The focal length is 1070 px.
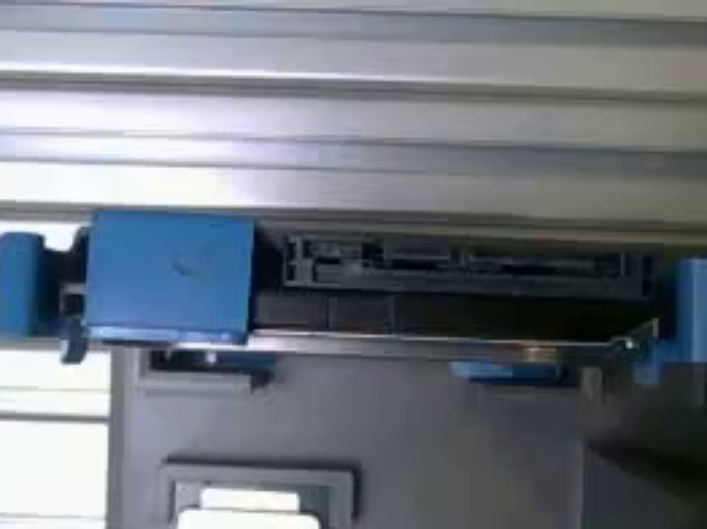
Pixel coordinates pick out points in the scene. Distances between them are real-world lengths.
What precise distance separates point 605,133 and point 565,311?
6.75 inches

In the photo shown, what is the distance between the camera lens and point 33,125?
334 mm

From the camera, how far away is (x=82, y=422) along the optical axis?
0.327 m

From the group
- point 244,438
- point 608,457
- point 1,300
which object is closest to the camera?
point 1,300

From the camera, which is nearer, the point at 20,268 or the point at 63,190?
the point at 20,268

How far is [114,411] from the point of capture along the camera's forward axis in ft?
1.053

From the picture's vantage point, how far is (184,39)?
33.3 cm

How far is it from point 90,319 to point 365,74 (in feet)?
0.602

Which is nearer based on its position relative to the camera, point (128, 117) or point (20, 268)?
point (20, 268)

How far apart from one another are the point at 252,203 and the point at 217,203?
0.011 m

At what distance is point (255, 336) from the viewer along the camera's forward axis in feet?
0.564

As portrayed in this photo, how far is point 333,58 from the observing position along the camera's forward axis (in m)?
0.331

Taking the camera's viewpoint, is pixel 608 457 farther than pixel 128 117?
No

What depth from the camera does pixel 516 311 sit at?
17.1 cm

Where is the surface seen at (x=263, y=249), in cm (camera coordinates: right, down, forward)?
(-1.5, -0.2, 17.3)

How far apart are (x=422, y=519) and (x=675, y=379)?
87 millimetres

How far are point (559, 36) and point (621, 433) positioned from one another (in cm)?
12.3

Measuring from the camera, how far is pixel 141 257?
167mm

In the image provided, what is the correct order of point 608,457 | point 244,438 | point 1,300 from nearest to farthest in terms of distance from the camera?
1. point 1,300
2. point 608,457
3. point 244,438

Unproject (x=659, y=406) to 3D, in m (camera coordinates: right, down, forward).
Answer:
(0.092, 0.043, 0.316)

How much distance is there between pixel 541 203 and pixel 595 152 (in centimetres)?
2.3

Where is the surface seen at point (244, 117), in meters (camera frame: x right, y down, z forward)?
(-0.033, -0.045, 0.330)

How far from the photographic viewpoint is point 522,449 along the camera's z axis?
0.316 metres
